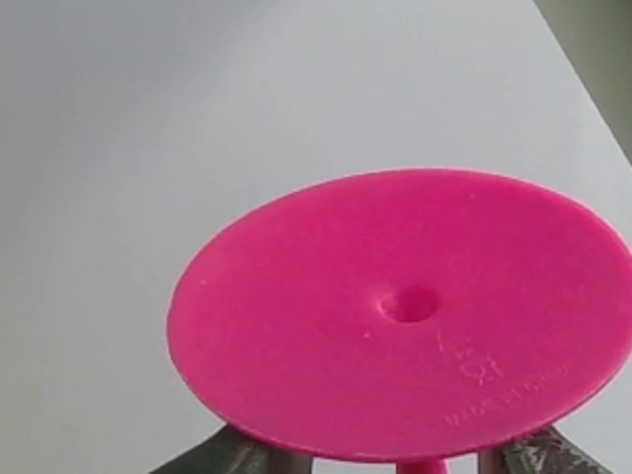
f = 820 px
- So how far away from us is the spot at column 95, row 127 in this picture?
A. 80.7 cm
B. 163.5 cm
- A.
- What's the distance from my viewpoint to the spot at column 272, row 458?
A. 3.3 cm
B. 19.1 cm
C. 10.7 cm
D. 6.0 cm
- C.
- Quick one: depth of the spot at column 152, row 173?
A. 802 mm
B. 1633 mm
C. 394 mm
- A.
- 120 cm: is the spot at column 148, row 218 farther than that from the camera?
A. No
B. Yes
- A.
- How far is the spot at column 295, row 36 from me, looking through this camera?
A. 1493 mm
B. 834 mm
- B.
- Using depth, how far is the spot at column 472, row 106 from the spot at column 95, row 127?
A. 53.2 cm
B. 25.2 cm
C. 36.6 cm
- C.
